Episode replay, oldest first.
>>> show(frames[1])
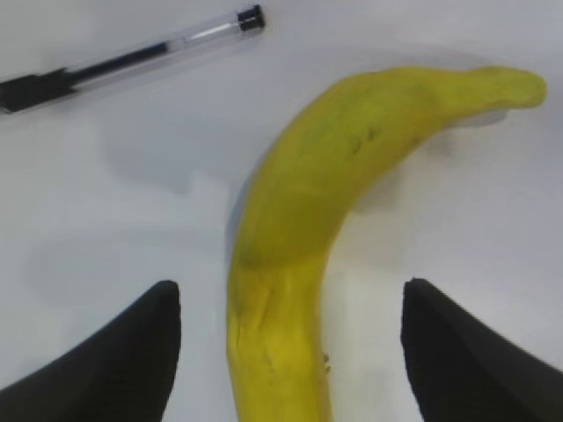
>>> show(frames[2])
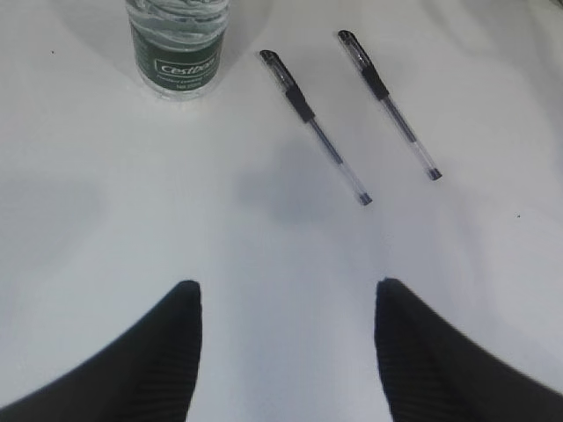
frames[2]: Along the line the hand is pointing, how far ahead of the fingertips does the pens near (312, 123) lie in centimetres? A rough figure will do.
25
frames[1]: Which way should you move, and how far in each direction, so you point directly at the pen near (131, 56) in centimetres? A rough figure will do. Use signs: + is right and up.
[-6, 6]
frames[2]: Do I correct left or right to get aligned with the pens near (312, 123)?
right
